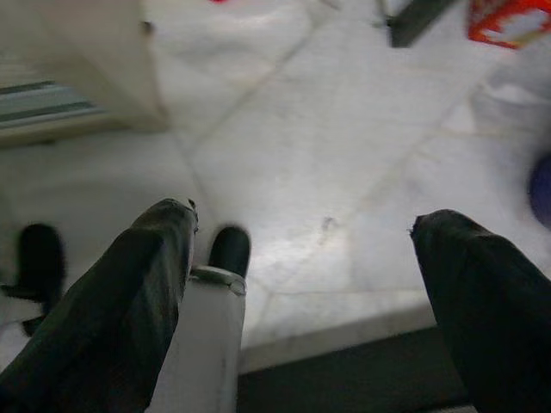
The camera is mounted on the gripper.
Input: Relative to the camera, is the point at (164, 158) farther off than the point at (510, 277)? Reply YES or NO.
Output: YES
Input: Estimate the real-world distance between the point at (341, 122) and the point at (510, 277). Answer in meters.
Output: 0.611
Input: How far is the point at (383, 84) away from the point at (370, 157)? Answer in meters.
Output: 0.140
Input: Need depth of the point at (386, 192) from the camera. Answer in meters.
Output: 0.659
